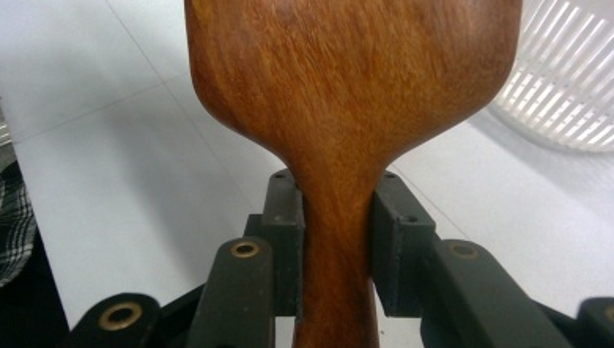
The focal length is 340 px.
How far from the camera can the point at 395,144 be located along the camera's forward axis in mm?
85

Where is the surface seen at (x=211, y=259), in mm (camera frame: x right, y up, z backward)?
(-52, -47, -185)

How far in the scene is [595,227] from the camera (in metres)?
0.205

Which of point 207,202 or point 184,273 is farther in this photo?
point 207,202

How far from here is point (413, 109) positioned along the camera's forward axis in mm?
81

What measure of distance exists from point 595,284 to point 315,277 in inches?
7.35

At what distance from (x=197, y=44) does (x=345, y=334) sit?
0.077 meters

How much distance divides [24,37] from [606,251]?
0.451 m

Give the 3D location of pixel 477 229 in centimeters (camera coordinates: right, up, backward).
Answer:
(10.0, -3.2, -20.2)

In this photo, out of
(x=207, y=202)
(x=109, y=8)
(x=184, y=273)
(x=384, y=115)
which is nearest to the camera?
(x=384, y=115)

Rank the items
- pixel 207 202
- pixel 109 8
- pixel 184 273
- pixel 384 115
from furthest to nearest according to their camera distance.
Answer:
pixel 109 8 → pixel 207 202 → pixel 184 273 → pixel 384 115

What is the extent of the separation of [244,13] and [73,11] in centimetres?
33.0

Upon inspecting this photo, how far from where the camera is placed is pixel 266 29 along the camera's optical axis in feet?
0.248

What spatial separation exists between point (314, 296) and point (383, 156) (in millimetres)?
39

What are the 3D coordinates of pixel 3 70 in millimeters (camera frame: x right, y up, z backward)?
(-237, 81, -262)

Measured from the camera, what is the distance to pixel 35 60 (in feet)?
0.886

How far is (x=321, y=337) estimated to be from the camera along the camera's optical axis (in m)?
0.083

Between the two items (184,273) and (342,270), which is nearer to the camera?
(342,270)

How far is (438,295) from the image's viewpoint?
65mm

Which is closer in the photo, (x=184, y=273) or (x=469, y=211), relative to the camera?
(x=184, y=273)

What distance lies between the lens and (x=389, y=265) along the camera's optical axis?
7.6 cm

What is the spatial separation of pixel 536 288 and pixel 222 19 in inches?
7.91

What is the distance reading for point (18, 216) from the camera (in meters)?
0.253
